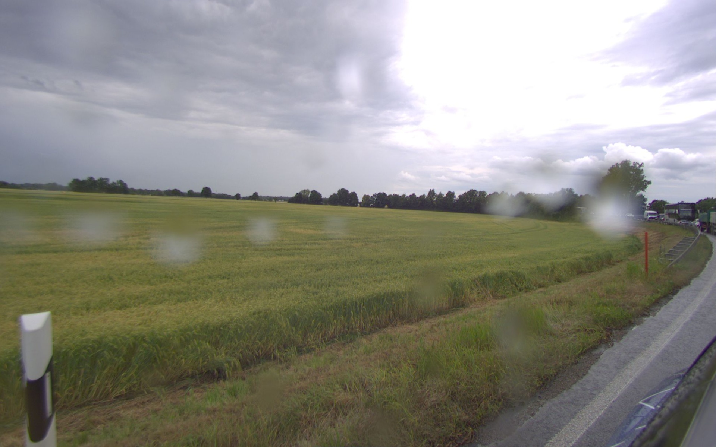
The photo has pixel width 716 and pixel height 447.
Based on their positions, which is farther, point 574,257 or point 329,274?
point 574,257

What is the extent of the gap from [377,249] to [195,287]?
1153cm

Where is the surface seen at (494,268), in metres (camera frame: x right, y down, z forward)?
(4.81, 1.62, 12.60)

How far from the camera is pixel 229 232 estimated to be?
27.1 m

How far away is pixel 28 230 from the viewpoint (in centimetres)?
2151

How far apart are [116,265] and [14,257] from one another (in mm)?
3832

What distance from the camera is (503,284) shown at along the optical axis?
11.5 meters

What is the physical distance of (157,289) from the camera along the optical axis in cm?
872

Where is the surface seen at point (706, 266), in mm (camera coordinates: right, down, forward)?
(10898, 1422, 11428)

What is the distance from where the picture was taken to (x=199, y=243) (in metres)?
18.6

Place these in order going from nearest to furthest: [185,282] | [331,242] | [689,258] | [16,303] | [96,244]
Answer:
[16,303], [185,282], [689,258], [96,244], [331,242]

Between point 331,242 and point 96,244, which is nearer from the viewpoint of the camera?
point 96,244

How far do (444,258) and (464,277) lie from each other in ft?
19.8

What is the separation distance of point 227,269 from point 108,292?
3608mm

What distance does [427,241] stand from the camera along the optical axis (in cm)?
2566

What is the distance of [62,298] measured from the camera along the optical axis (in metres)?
7.76

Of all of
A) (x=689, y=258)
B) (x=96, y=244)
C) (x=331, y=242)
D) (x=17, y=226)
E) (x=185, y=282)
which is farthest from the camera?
(x=17, y=226)

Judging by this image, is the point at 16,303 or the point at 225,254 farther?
the point at 225,254

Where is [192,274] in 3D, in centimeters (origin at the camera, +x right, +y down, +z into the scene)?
(-460, 153, 1063)

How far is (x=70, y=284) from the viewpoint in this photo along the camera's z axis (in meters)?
8.93

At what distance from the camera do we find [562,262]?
1568 cm

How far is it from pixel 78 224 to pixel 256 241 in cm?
1569

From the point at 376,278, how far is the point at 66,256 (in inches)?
434
